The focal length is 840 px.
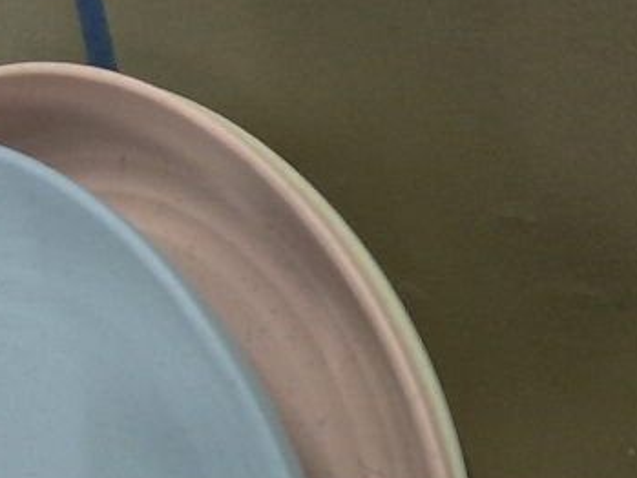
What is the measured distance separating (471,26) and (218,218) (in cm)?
7.2

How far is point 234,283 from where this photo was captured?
0.657 feet

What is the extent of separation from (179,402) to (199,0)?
0.351 ft

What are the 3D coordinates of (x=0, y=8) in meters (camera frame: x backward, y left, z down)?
(-0.260, 0.099, -0.072)

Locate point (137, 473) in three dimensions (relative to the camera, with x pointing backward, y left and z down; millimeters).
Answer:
(-194, 42, 55)

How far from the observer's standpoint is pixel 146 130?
7.79 inches

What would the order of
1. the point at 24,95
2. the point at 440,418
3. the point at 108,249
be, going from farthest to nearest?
the point at 24,95 > the point at 108,249 > the point at 440,418

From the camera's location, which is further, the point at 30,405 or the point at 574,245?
the point at 30,405

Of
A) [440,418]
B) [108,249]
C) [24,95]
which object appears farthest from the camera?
[24,95]

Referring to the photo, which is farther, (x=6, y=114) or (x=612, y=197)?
(x=6, y=114)

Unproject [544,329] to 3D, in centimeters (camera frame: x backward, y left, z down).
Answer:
(-18.7, -4.9, 2.0)

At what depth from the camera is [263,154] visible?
0.183m

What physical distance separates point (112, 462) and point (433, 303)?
0.085 meters

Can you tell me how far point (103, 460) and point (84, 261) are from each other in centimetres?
4.8

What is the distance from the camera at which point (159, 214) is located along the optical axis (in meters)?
0.210

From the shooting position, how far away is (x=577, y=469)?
0.608 feet

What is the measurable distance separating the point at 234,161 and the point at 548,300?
7.5cm

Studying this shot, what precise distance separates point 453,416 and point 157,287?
74mm

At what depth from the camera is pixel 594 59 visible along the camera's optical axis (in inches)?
7.12

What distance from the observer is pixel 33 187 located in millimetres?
189

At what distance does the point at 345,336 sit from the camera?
0.599 feet

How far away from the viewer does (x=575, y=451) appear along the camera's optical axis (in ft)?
0.608
